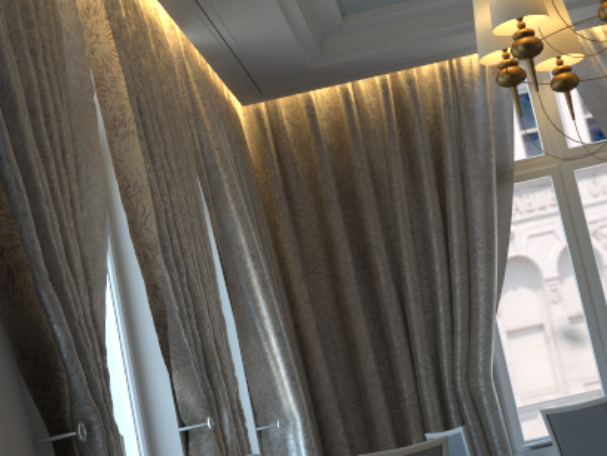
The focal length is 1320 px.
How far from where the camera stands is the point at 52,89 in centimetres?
563

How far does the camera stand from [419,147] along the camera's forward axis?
10890 millimetres

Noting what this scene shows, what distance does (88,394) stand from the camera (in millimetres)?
4987

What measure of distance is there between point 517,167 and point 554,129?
0.46 meters

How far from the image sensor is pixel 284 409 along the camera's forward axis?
31.8 feet

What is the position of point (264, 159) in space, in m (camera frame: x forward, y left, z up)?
(11.05, 0.32, 0.57)

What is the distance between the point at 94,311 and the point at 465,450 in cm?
420

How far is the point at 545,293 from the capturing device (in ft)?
57.0

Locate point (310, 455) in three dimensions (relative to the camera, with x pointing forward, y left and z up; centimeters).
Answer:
(945, -6, -161)

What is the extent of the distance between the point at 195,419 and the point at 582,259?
15.7 ft

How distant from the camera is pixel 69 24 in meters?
6.39

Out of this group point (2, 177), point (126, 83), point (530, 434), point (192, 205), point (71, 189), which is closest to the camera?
point (2, 177)

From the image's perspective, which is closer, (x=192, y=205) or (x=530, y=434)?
(x=192, y=205)

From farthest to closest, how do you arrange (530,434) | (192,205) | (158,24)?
(530,434), (158,24), (192,205)

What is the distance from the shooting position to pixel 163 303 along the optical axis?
7.15 meters

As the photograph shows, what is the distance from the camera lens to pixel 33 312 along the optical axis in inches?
192

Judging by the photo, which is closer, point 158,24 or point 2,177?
point 2,177

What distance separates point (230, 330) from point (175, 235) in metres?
2.50

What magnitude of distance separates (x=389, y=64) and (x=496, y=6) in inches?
202

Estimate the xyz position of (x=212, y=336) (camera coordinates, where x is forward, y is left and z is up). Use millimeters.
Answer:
(7553, 505, -610)

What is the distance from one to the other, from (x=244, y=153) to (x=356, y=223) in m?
1.22

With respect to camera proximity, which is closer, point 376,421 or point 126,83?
point 126,83

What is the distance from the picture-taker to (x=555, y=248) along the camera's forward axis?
1744 cm
